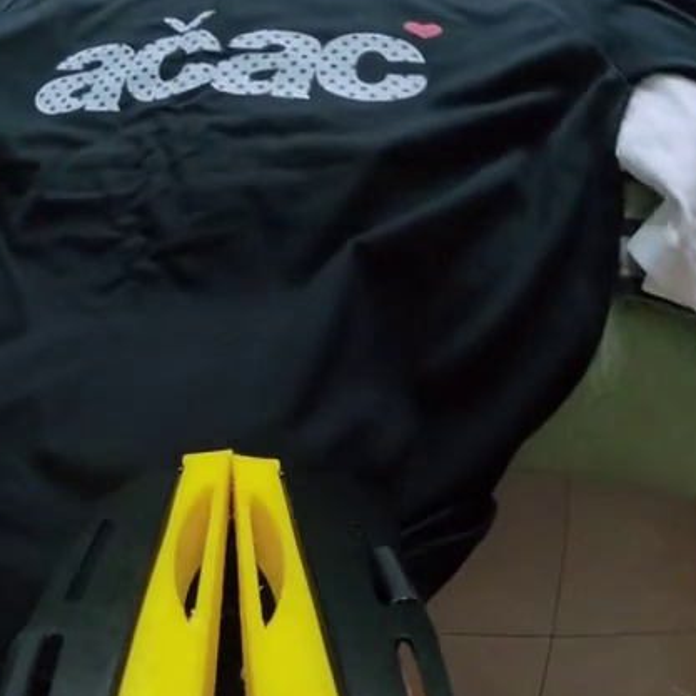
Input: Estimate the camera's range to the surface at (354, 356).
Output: Looks like 11.2 in.
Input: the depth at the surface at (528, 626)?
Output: I'd estimate 29.3 in.
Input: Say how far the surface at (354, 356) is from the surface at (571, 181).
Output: My estimate is 7.7 in.
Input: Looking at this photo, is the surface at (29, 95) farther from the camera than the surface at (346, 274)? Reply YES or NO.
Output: YES
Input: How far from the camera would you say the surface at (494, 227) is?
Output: The depth is 12.2 in.
